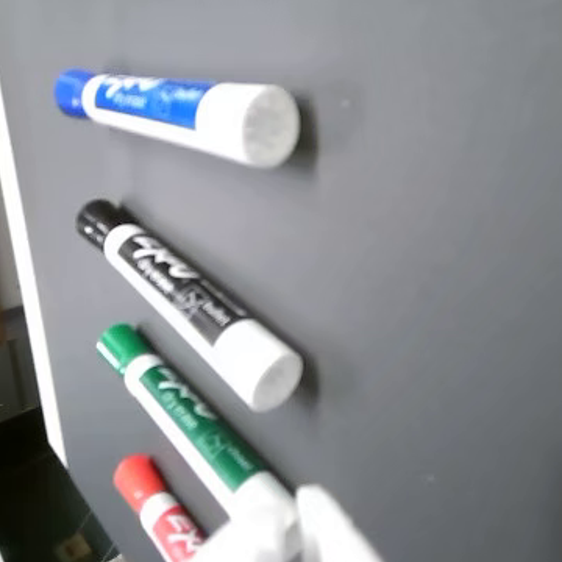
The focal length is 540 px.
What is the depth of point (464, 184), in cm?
9.3
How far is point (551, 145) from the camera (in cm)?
8.0
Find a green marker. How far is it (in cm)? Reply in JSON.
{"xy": [222, 461], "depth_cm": 17.2}
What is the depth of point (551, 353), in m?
0.09
